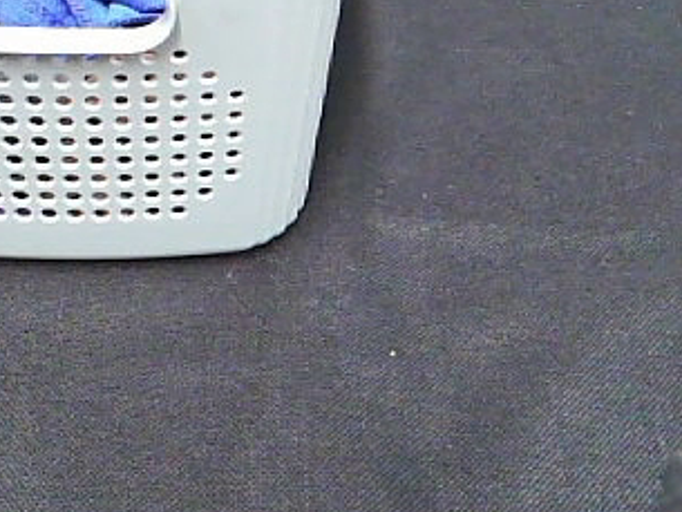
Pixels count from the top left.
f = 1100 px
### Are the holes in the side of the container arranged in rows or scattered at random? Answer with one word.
Rows

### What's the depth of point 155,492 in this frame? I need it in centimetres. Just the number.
39.7

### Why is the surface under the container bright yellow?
It isn't yellow; it's dark grey.

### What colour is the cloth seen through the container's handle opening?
The cloth is blue.

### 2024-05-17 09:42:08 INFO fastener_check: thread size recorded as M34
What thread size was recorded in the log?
The recorded thread size was M34.

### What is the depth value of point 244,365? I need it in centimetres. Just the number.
43.8

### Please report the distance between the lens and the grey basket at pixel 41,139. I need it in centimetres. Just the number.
40.1

